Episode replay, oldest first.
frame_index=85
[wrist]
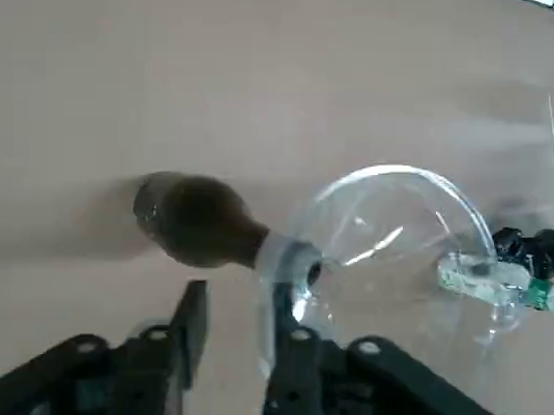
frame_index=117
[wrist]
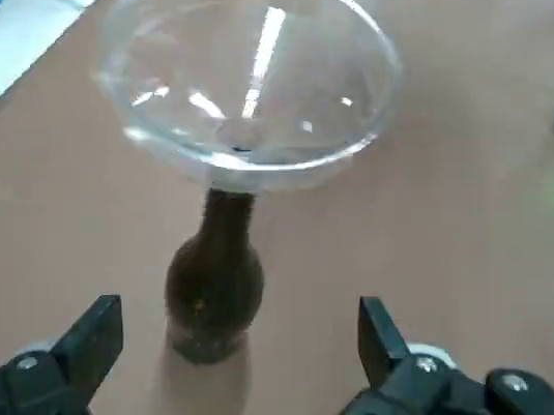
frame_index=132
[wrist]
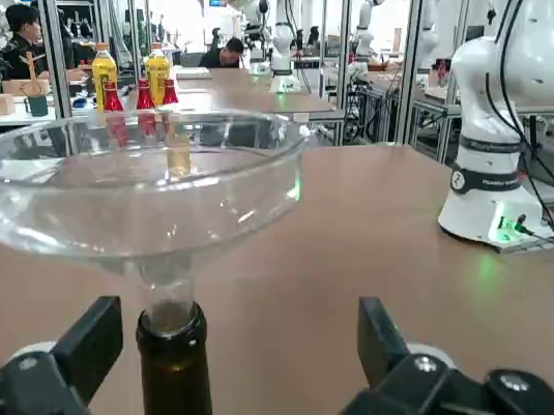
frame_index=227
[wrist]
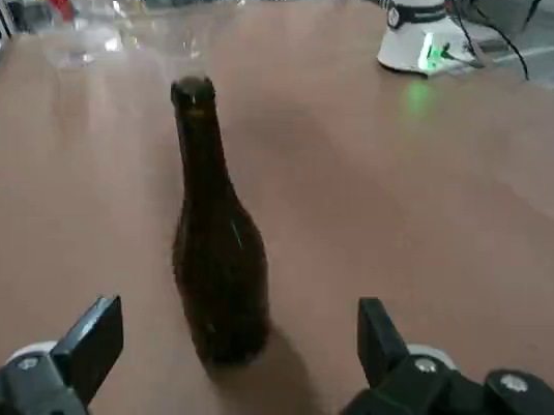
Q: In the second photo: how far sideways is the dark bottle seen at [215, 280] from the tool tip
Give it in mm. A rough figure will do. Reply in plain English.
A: It's 28 mm left.
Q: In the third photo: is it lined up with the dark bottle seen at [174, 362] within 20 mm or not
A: no
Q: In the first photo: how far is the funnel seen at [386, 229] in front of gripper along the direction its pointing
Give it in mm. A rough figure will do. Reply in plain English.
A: About 125 mm, forward only.
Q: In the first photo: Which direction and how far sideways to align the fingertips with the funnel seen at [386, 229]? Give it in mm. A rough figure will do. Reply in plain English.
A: Maybe 91 mm right.
